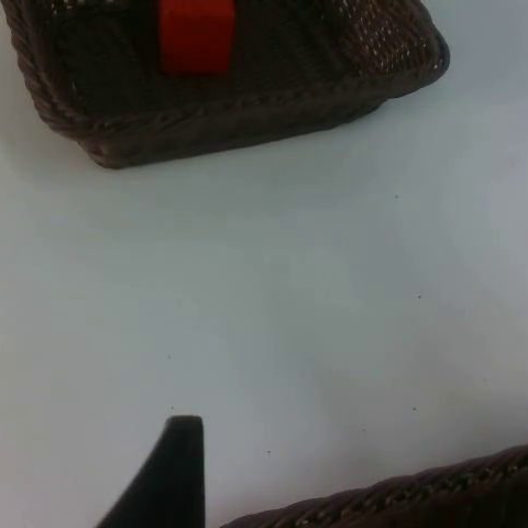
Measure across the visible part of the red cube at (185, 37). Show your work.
Real size ≈ 5.1 cm
Opposite edges: (160, 37), (232, 37)
Size in pixels = 232 − 160 = 72 px
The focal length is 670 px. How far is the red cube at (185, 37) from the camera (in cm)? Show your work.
Depth = focal length × real size ÷ size in pixels = 670 × 5.1 ÷ 72 = 47.5 cm
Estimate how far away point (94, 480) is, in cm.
37.6
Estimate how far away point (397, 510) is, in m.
0.34
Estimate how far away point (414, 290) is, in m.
0.46
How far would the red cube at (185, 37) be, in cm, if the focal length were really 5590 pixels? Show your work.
Depth = focal length × real size ÷ size in pixels = 5590 × 5.1 ÷ 72 = 396.0 cm
